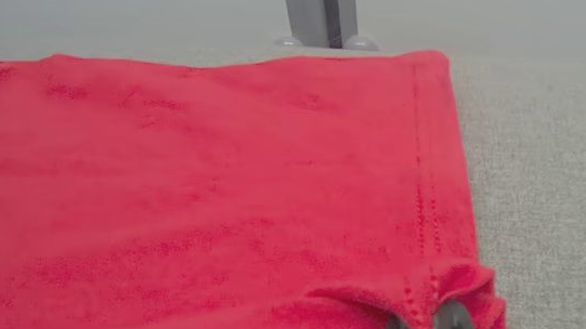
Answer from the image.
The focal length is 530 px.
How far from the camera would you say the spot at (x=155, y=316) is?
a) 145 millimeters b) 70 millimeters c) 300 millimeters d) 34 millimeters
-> a
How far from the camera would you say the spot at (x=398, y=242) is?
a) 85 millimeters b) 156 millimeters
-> b
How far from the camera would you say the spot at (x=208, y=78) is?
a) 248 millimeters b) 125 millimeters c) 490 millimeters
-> a
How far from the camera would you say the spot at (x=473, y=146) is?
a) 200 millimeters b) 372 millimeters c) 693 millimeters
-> a
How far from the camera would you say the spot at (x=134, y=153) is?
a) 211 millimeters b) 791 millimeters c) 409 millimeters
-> a
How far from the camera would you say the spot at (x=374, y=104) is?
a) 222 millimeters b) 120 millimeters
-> a
